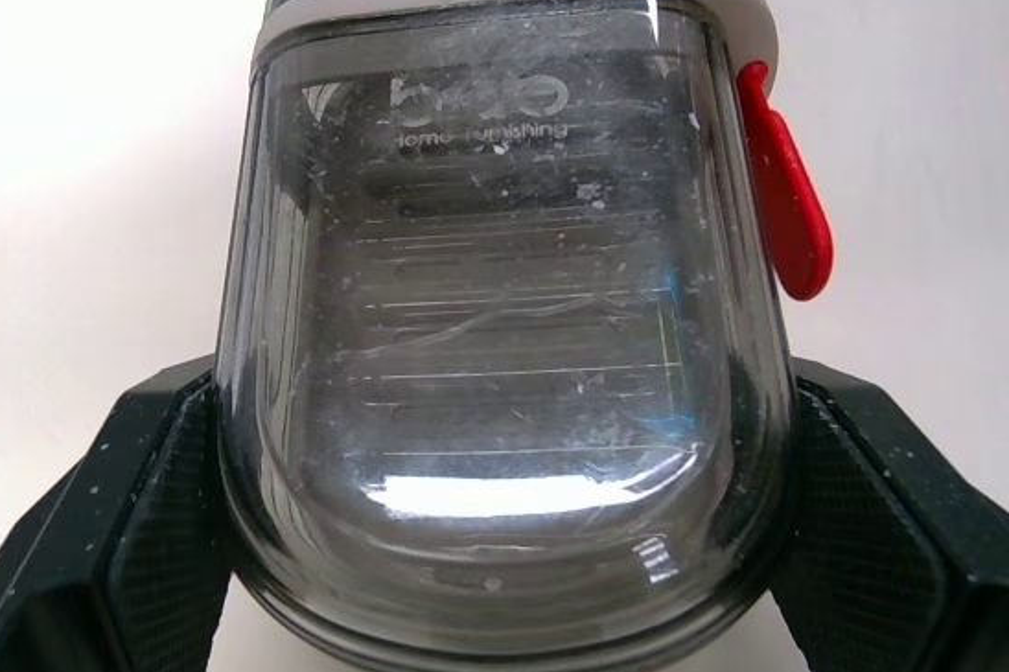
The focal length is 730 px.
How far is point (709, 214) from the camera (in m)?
0.08
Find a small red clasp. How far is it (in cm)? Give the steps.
Position in the image: (785, 186)
Opposite edges: (743, 70), (817, 293)
Apparent span = sqrt((817 - 743)**2 + (293 - 70)**2) = 235 px
True span ~ 3.1 cm
Distance from the camera = focal length * true span / apparent span = 730 * 3.1 / 235 = 9.6 cm
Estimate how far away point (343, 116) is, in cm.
9.0
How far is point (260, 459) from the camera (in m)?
0.08
